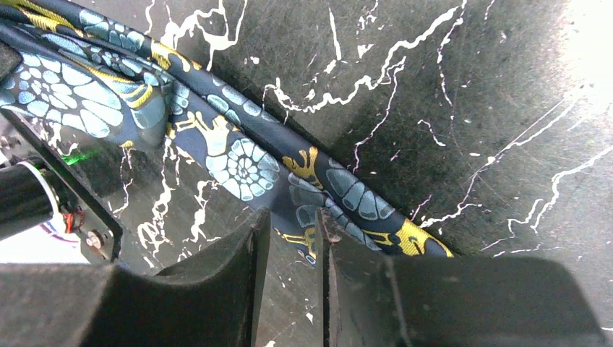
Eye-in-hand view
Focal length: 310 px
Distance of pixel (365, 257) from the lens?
8.4 cm
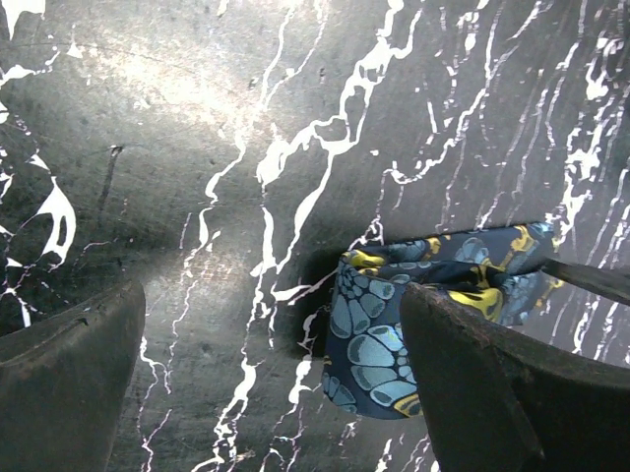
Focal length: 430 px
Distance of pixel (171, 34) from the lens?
14.9 cm
